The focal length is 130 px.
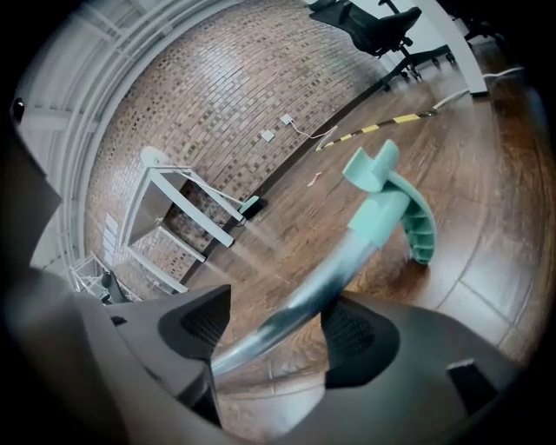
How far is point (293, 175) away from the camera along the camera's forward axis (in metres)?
0.856

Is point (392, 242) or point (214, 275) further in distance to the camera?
point (214, 275)

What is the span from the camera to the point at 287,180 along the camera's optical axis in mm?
890

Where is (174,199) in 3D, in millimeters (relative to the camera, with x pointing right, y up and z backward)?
(-631, 137, -669)

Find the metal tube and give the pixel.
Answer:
(339, 270)

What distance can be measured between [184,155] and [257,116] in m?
0.799

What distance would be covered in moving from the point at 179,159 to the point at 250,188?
2.610 ft

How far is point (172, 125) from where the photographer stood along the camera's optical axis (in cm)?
92.1

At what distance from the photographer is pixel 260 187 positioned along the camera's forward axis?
124.7 cm

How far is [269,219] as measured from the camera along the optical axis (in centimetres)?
56.1

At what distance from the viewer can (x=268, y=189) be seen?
125.6 centimetres

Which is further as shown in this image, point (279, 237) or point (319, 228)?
point (279, 237)

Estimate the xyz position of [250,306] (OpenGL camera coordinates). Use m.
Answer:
(-0.056, -0.174, -0.240)

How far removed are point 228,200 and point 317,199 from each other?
1.101 metres

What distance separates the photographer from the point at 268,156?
45.87 inches

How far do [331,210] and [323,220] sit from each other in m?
0.027

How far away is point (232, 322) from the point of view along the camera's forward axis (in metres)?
0.242

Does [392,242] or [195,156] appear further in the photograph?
[195,156]
